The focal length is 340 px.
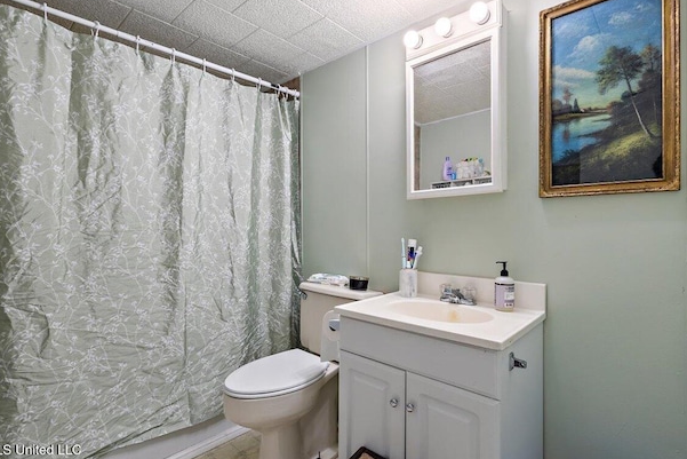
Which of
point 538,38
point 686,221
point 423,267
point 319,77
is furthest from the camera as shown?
point 319,77

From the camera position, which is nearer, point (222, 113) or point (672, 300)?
point (672, 300)

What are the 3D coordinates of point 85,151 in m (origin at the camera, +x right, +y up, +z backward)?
(-1.11, 0.34, -1.47)

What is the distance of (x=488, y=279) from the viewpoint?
141 centimetres

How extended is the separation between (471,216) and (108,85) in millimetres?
1711

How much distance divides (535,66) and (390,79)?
0.69 metres

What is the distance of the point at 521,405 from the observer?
110cm

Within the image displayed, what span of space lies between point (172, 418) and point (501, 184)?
1.88 metres

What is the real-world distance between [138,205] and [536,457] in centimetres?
193

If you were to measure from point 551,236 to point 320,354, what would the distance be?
1183 millimetres

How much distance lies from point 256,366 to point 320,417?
0.42m

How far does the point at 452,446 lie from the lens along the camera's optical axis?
3.36 ft

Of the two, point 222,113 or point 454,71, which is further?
point 222,113

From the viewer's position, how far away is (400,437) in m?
1.14

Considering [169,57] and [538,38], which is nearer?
[538,38]

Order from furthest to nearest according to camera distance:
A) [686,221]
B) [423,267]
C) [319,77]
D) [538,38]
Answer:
[319,77] > [423,267] > [538,38] > [686,221]

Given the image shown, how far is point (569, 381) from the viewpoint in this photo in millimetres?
1235

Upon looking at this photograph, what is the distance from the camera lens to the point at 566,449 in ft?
4.06

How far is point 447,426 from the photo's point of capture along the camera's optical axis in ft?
3.40

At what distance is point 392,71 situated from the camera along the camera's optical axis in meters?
1.74

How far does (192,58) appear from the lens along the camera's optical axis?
1760 mm

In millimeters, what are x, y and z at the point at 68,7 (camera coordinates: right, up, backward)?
(-1262, 1018, -1559)

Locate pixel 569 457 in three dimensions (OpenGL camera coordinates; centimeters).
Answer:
(82, -83, -123)
